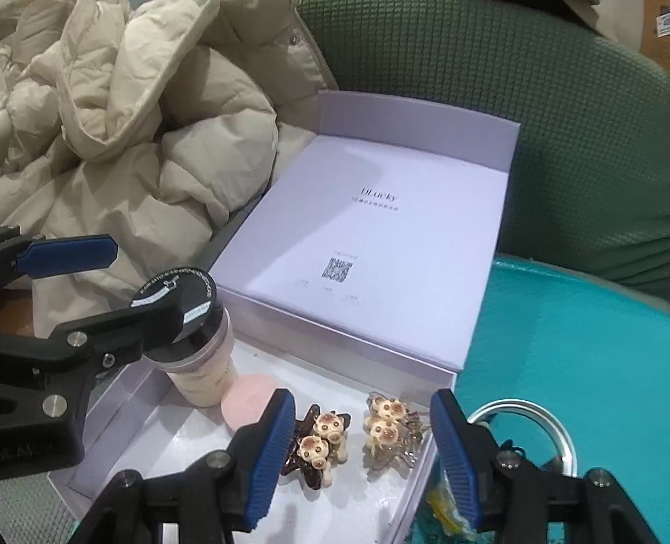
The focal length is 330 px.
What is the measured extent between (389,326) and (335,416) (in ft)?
0.23

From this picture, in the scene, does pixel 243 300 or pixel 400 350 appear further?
pixel 243 300

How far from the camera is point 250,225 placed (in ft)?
0.98

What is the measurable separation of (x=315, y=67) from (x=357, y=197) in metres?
0.18

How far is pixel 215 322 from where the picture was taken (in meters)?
0.19

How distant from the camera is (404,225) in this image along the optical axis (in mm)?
270

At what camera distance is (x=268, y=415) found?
0.309ft

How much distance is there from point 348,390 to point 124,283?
22.3cm

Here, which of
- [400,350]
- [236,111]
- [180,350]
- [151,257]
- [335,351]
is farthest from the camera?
[236,111]

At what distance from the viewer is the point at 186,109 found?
0.995 ft

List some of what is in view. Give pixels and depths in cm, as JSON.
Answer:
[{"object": "hair clips", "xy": [385, 434], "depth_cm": 18.2}]

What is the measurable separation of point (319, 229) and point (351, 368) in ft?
0.39

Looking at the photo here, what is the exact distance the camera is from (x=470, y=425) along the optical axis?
81 millimetres

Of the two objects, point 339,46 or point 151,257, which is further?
point 339,46

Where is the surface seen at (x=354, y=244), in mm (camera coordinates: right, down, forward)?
(16, -23, 266)

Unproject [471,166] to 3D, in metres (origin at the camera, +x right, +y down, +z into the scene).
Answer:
(0.138, -0.113, 0.307)

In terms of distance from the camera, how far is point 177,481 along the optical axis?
66 millimetres

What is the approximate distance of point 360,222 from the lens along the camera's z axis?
0.28 meters
